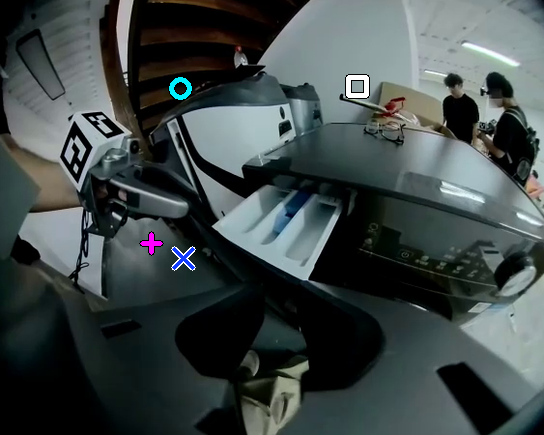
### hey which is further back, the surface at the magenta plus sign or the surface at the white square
The surface at the magenta plus sign.

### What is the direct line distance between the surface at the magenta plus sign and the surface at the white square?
About 2.880 meters.

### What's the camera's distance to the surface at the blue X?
About 1.333 meters.

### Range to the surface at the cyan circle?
About 0.947 meters.

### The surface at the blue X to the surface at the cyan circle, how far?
About 1.633 meters.

